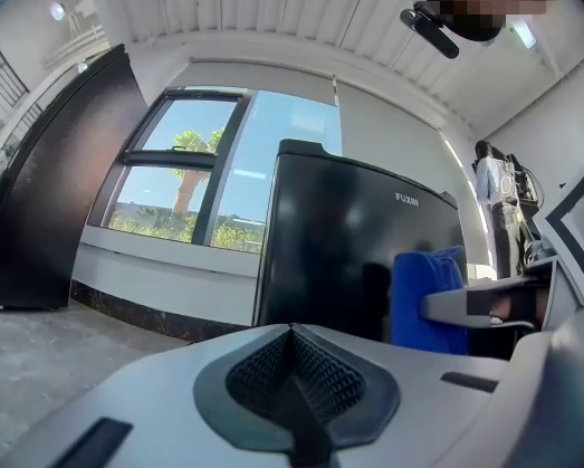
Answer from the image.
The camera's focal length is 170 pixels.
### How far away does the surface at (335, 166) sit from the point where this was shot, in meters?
0.228 m

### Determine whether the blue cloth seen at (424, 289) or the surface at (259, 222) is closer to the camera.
the blue cloth seen at (424, 289)

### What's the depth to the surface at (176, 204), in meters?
1.011 m

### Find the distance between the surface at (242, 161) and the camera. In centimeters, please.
113.7 cm

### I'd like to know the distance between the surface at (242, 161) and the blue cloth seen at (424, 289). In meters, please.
1.250 m

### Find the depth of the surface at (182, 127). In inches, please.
45.9 in

